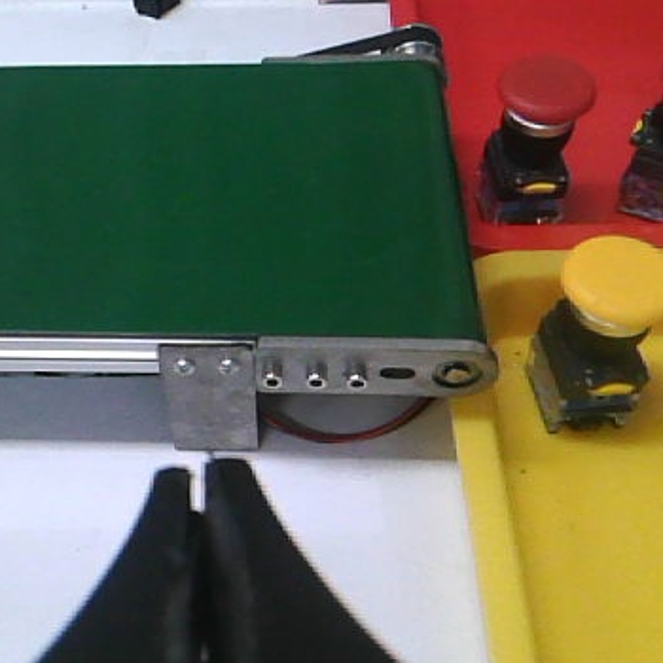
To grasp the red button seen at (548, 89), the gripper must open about 0.04 metres.
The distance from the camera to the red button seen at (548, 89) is 0.37 metres.
